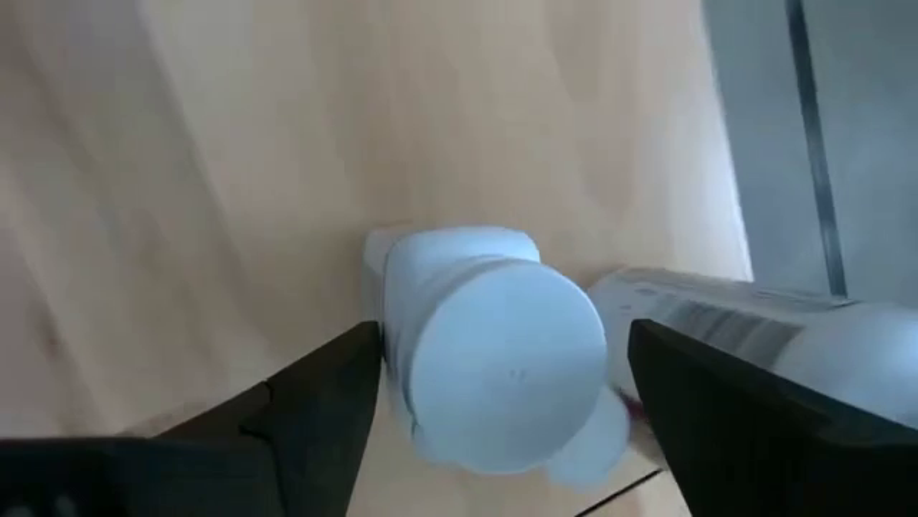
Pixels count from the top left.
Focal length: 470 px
Q: The gripper needs to line up with the white cap near column 494, row 365; what side-to-side move does that take?
A: left 0.6 cm
